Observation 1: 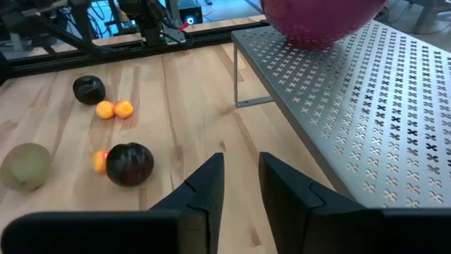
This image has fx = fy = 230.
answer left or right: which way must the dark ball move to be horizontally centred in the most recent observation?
right

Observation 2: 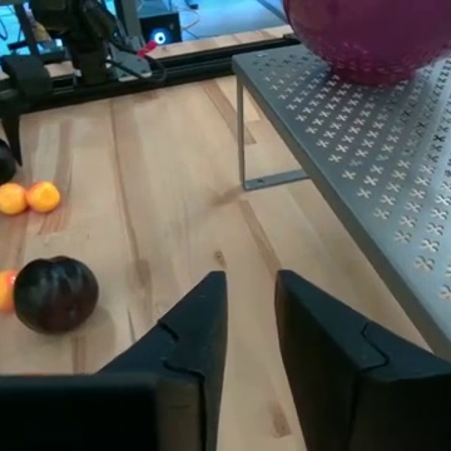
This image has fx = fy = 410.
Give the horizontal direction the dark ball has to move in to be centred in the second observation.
right

